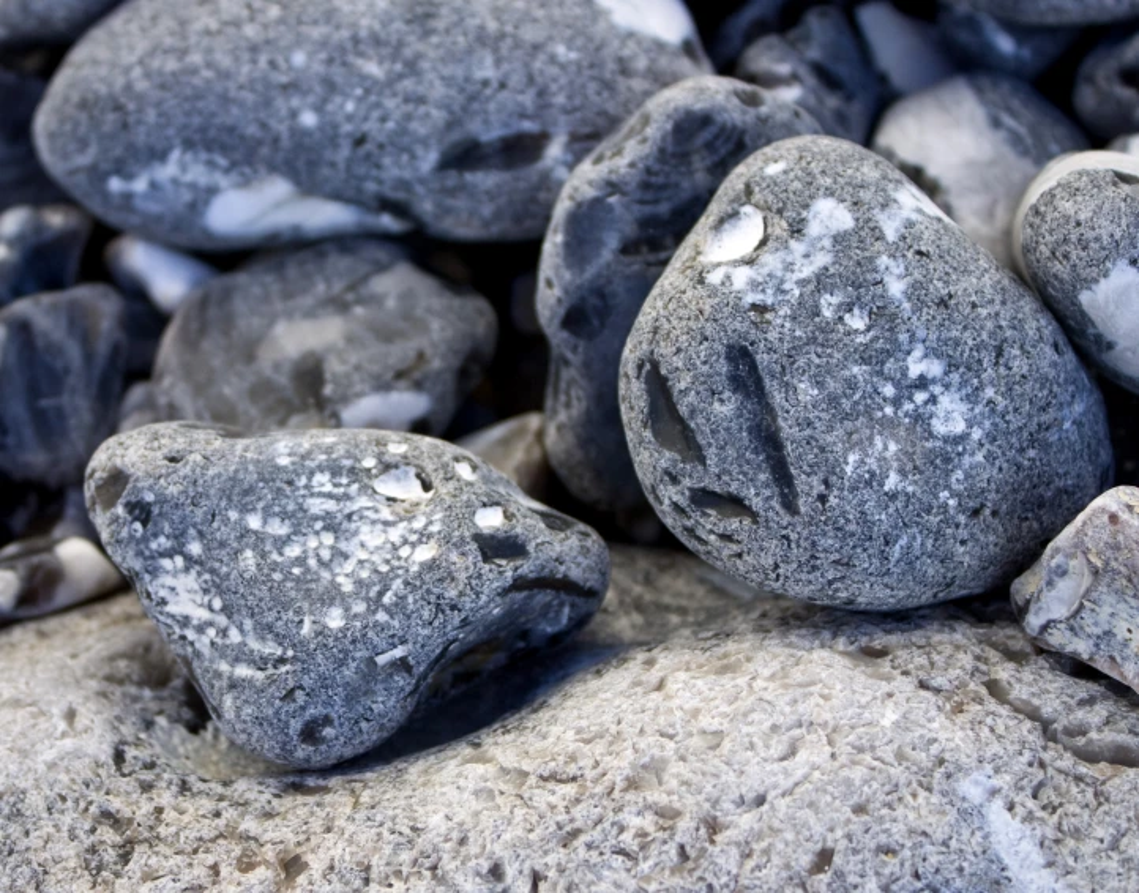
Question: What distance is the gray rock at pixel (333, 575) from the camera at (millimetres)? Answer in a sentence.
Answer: The depth of the gray rock at pixel (333, 575) is 268 millimetres.

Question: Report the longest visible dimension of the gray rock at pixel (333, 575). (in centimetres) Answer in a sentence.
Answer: At full length, the gray rock at pixel (333, 575) measures close to 8.0 centimetres.

